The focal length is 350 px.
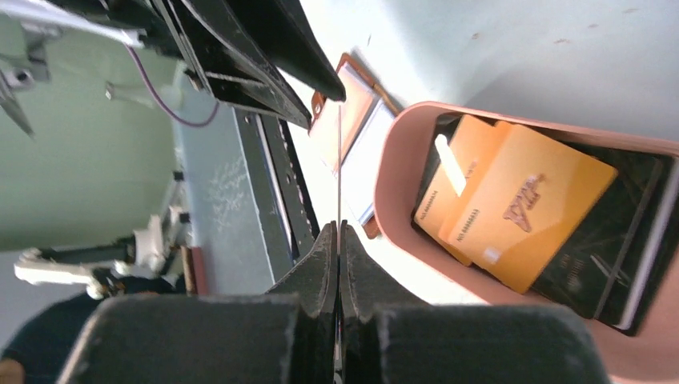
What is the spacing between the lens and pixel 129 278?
1065 mm

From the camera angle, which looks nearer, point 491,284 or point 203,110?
point 491,284

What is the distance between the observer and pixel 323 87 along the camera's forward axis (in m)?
0.235

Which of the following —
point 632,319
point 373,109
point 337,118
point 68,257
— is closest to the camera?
point 632,319

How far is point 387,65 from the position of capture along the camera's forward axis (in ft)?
0.998

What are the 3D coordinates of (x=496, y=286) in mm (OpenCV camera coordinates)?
(91, 56, 202)

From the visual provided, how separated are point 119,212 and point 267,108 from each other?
5.996ft

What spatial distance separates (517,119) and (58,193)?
187.0cm

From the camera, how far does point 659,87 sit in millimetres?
161

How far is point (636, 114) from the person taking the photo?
167 millimetres

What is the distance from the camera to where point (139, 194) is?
1.660 metres

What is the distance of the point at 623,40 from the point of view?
171mm

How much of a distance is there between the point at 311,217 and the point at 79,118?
1283mm

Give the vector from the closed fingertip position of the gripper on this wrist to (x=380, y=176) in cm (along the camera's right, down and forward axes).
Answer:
(2.9, -2.8, 10.2)

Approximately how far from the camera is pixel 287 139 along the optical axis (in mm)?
456

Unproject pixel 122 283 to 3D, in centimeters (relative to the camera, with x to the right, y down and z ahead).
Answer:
(-67.3, 28.1, 104.9)

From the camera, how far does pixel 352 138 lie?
328 mm

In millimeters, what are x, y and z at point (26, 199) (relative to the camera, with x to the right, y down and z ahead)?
(-1356, 32, 1463)

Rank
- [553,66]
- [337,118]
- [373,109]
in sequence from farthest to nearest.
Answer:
[337,118]
[373,109]
[553,66]

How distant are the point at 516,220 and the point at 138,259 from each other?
3.623 ft

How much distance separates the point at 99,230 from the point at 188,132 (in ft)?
4.309

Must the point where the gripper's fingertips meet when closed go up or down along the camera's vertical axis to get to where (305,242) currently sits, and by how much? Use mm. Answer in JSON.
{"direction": "down", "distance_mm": 44}

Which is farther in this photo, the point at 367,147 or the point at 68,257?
the point at 68,257

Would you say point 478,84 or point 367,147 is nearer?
point 478,84

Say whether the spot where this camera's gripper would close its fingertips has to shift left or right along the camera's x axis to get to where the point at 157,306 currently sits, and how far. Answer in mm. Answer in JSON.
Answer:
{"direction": "left", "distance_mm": 16}

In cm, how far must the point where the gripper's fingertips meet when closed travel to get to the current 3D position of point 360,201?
17.3

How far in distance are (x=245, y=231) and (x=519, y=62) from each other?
46.3cm
